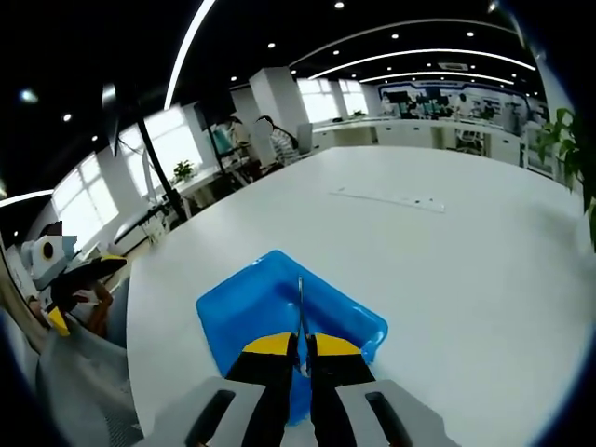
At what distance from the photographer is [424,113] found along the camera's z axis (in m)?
3.40

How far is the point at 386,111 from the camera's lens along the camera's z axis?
4141 millimetres

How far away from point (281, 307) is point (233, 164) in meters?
2.10

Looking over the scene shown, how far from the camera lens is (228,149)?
160.3 centimetres

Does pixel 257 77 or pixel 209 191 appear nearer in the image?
pixel 209 191

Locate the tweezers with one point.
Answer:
(300, 308)

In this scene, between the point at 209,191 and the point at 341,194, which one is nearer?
the point at 341,194

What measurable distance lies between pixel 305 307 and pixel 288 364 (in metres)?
0.15

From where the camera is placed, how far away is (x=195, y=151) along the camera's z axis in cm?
344.7

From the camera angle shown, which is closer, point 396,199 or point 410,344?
point 410,344

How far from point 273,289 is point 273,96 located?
394.4cm

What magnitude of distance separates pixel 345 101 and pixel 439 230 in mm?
6503

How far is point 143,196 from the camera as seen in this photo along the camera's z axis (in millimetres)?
2955

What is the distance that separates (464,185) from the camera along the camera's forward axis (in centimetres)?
35.0

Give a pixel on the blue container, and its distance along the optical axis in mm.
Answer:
[234, 312], 224 mm

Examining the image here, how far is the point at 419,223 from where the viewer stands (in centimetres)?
28.8

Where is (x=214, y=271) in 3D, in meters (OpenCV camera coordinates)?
(-0.157, 0.059, 0.335)

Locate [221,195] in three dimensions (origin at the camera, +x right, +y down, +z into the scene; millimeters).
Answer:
(-1117, -630, 2575)

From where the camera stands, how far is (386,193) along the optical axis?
0.41 metres
